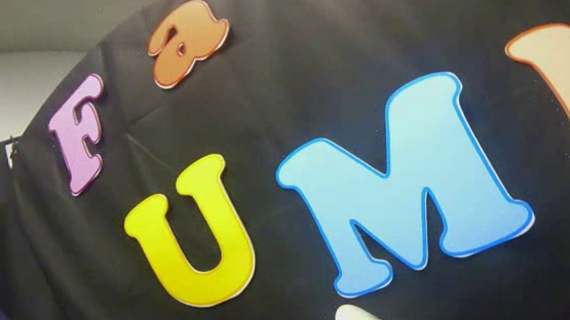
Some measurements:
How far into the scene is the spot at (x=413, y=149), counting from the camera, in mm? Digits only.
514
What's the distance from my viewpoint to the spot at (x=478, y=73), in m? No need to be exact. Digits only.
0.48
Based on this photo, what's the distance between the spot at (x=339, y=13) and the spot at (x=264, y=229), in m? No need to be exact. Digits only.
0.49
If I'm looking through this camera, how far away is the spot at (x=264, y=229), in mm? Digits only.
616
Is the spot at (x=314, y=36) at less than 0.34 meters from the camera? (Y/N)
N
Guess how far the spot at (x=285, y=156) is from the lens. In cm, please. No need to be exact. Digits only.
62
